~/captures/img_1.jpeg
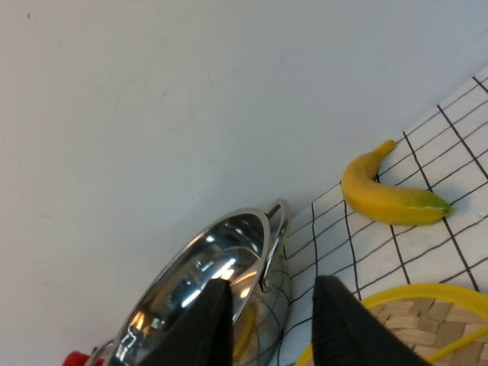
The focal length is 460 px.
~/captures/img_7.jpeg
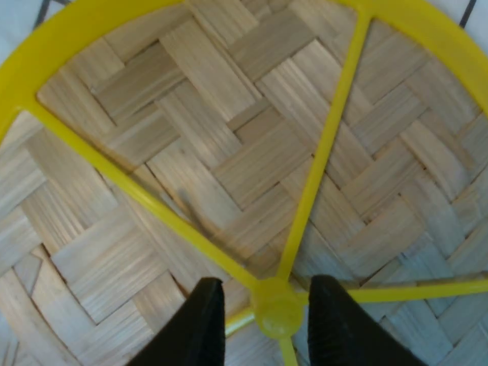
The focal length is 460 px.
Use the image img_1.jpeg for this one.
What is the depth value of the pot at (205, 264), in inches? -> 23.3 inches
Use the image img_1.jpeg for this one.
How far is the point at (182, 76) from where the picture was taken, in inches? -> 21.1 inches
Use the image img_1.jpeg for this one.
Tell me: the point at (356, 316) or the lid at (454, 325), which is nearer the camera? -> The point at (356, 316)
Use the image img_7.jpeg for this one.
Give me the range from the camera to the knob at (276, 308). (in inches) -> 5.2 inches
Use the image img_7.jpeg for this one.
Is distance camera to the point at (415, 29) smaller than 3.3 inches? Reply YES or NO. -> NO
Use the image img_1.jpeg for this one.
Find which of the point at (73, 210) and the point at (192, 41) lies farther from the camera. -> The point at (73, 210)
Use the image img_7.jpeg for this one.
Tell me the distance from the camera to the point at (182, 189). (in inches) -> 5.8 inches
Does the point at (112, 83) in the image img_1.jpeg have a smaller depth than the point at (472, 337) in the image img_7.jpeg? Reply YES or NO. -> NO
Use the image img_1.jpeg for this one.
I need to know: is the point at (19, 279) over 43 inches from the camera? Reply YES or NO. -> NO
